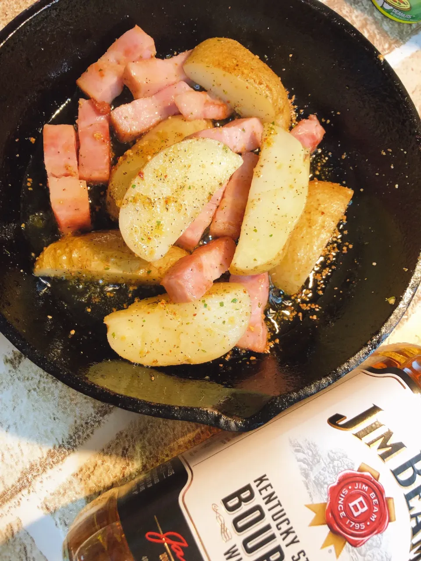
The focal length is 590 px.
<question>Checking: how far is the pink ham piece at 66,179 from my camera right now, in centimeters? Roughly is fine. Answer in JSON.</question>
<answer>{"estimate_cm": 21}</answer>
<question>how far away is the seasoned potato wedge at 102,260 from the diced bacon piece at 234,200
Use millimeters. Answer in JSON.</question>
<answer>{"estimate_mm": 53}</answer>
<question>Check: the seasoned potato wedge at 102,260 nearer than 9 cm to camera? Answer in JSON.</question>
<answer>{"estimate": false}</answer>
